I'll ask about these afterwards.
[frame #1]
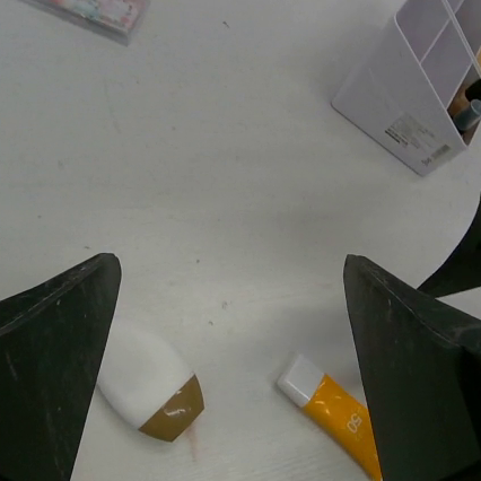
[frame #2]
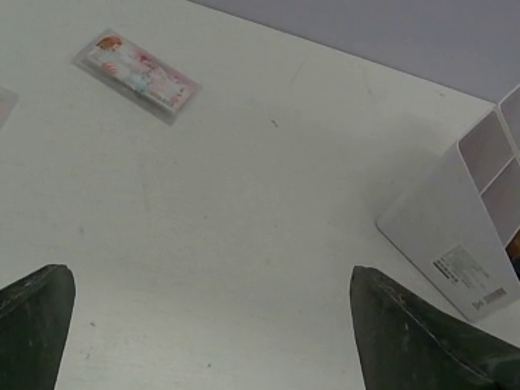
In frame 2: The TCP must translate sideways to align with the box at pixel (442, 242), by 8.2 in right.
